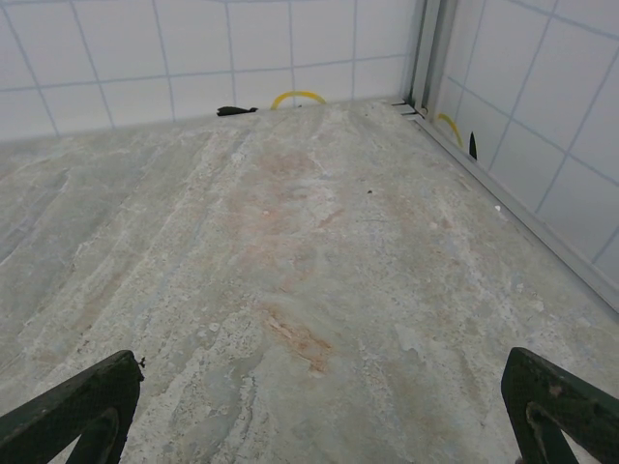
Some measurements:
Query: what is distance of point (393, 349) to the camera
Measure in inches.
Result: Its depth is about 8 inches.
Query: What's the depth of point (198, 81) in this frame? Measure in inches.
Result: That's 17 inches.
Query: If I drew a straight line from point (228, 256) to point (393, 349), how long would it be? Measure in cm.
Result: That's roughly 12 centimeters.
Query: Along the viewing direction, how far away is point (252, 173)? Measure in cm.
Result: 34 centimeters, roughly.
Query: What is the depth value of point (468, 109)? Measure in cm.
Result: Estimated at 44 centimeters.
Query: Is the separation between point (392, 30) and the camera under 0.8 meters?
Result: Yes.
